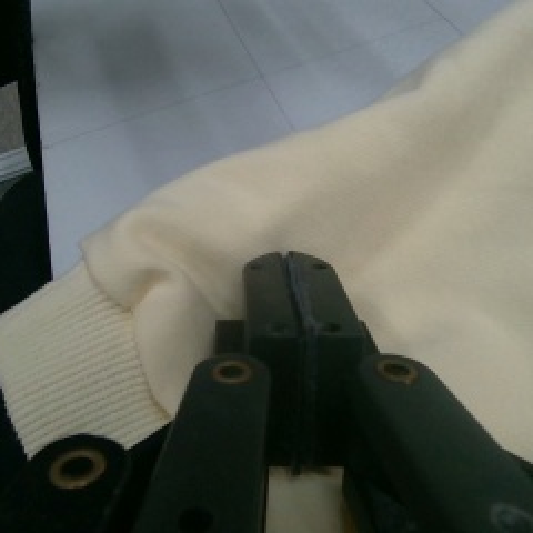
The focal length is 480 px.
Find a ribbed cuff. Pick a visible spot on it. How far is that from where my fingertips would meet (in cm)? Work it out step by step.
Where the fingertips would meet: pixel (277, 294), depth ≈ 11.2 cm
Ribbed cuff: pixel (69, 369), depth ≈ 12.4 cm
Forward = object depth - fingertip depth = 12.4 - 11.2 = 1.2 cm
Right of the fingertips ≈ -5.2 cm
Down from the fingertips ≈ 2.0 cm
Straight-line distance = √(forward² + right² + down²) = √(1.2² + (-5.2)² + 2.0²) = 5.7 cm
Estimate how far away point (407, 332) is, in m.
0.143
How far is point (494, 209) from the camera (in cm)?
16.6
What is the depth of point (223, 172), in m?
0.156
